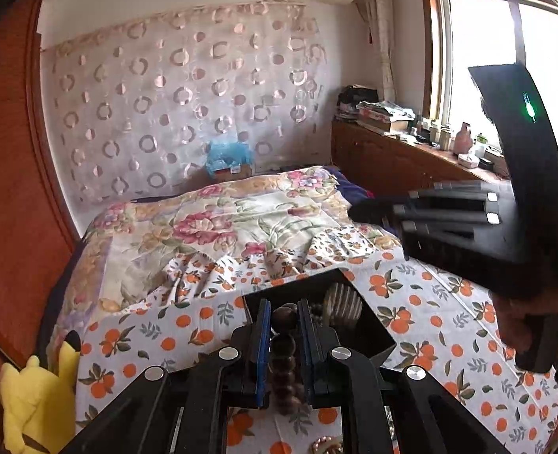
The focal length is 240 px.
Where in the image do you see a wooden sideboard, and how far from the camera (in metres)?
(403, 167), 1.465 metres

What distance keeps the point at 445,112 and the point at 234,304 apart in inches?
83.67

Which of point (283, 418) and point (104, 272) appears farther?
point (104, 272)

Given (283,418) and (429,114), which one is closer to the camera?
(283,418)

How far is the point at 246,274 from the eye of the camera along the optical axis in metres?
0.76

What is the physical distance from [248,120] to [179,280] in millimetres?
1583

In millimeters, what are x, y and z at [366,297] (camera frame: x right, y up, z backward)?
(128, -101, -326)

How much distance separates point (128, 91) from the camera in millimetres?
1364

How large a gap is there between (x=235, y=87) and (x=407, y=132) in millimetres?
1370

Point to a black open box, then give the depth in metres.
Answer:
(367, 335), 0.248 metres

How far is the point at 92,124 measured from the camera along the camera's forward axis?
1.35m

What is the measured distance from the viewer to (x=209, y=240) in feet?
3.08

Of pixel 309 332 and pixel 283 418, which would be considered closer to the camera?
pixel 309 332

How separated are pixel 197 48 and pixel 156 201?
122.7 centimetres

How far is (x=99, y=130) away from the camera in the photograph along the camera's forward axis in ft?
4.61

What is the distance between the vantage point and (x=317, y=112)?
6.531 ft

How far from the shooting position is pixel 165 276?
0.73m

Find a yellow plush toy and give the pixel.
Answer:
[36,404]

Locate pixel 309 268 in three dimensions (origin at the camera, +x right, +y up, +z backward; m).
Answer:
(0.090, -0.120, -0.701)

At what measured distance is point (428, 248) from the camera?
96mm
